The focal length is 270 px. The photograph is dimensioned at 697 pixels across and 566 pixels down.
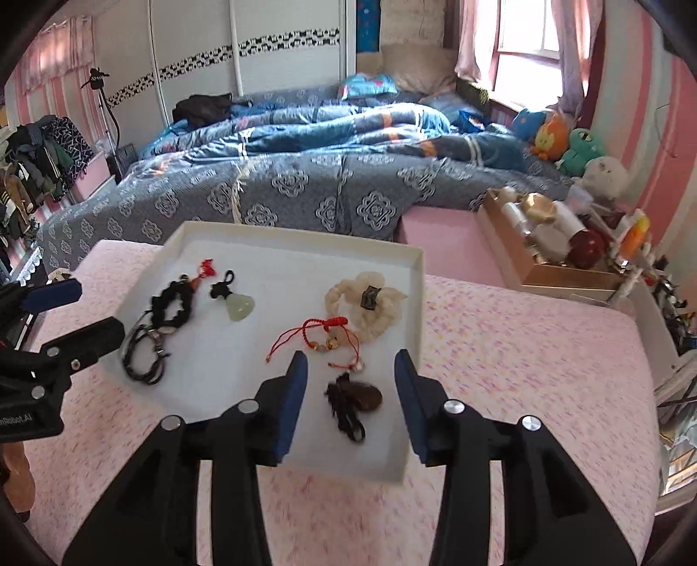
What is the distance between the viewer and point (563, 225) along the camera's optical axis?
1.223ft

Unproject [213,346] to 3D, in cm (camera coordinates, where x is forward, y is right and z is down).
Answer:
(24.1, -13.6, 6.1)

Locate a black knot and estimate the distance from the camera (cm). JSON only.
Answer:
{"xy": [220, 290], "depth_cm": 26.8}

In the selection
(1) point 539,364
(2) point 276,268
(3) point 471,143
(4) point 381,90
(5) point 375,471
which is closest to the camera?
(5) point 375,471

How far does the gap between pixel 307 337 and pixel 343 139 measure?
0.988 metres

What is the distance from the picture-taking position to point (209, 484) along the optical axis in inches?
6.10

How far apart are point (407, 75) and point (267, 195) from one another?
6.111 feet

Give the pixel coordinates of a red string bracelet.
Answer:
(318, 335)

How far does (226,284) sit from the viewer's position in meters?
0.277

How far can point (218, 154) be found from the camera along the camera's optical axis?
1033 millimetres

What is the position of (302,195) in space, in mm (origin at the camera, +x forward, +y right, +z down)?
(560, -104, -200)

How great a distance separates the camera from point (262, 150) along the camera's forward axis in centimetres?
103.3

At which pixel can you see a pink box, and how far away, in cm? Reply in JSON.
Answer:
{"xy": [444, 240], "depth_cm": 48.7}

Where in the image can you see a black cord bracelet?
(142, 357)

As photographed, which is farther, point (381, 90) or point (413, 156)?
point (381, 90)

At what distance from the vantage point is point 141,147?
6.795 ft

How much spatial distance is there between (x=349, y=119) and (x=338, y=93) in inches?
42.40

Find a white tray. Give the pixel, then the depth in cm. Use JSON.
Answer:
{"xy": [418, 305], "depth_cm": 24.6}

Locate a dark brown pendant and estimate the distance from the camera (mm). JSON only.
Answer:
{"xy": [355, 399], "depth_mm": 195}

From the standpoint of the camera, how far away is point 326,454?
0.181 meters

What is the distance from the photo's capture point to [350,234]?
595mm

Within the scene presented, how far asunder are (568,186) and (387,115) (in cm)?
77.8
